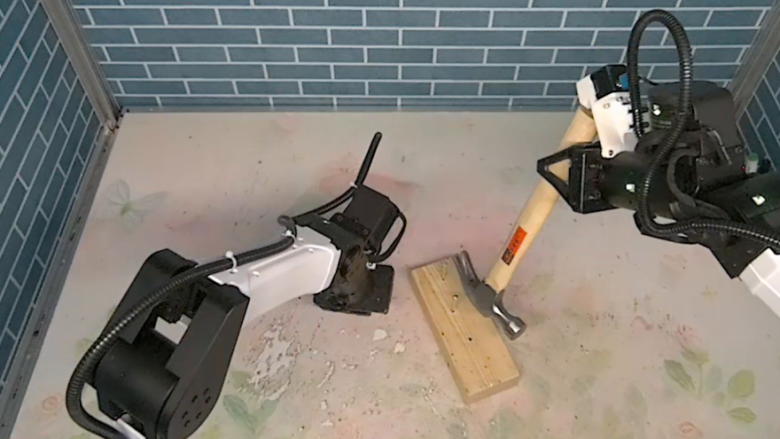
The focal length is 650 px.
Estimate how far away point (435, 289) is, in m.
0.954
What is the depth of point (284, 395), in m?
0.892
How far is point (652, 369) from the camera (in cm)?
92.0
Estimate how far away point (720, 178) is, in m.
0.555
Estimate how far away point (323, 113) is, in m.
1.265
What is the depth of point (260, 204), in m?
1.099
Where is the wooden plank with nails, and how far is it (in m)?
(475, 345), 0.898 m
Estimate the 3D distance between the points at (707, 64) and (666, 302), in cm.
47.4
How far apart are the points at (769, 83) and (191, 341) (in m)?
1.105
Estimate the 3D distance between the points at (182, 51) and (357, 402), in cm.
68.6
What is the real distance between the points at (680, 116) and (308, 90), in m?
0.817
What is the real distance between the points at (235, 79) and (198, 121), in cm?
10.6
